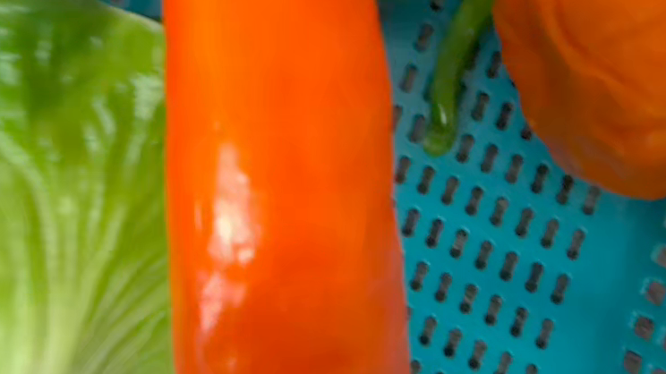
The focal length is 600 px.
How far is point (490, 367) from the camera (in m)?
0.207
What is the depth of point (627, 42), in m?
0.145
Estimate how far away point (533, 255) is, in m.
0.208
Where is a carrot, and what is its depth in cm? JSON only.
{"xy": [278, 121], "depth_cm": 6.7}
